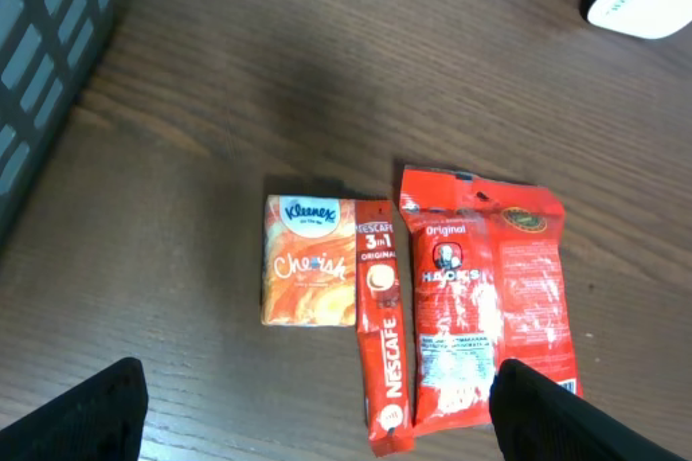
(1) How far must I translate sideways so my jaws align with the packet at (483, 222), in cm? A rough figure will do. Write numbers in words.
Solution: right by ten centimetres
(2) Work out how far the packet at (483, 222) is from the camera's viewpoint. (in cm) A rough figure will do. Write numbers in words.
Solution: twenty-seven centimetres
